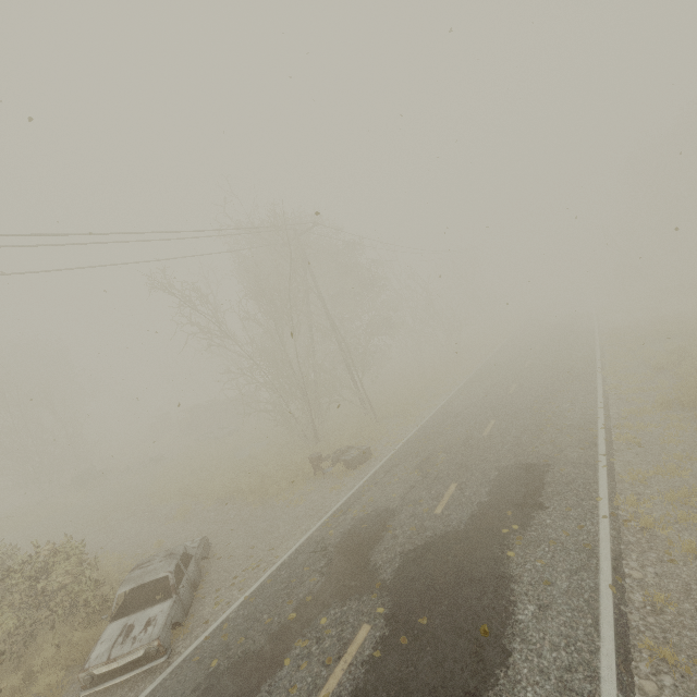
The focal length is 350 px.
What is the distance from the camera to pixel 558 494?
338 inches

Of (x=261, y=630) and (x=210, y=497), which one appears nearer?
(x=261, y=630)

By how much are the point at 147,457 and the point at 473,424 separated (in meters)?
29.4

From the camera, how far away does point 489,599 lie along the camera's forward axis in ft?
20.6

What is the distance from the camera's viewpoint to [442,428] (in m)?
15.3

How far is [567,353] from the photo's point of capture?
2148 cm

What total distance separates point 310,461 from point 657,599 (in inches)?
449

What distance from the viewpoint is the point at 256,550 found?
1063cm

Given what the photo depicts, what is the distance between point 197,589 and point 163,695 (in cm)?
324

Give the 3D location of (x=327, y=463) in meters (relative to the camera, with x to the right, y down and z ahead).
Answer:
(-0.90, 4.87, 14.77)

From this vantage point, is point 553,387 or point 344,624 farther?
point 553,387

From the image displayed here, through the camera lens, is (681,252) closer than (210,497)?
No

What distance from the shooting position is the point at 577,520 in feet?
25.0

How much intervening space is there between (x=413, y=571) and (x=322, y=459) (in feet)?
26.3

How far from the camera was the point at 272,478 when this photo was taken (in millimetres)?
15688

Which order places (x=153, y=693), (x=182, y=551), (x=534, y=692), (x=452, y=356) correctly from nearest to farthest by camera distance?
(x=534, y=692) < (x=153, y=693) < (x=182, y=551) < (x=452, y=356)

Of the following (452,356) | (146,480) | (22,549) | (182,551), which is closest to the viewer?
(182,551)

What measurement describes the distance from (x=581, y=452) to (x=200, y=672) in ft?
35.2

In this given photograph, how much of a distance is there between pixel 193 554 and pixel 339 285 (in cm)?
2124

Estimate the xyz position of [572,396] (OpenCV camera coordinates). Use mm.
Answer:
(9307, 2015, 14492)
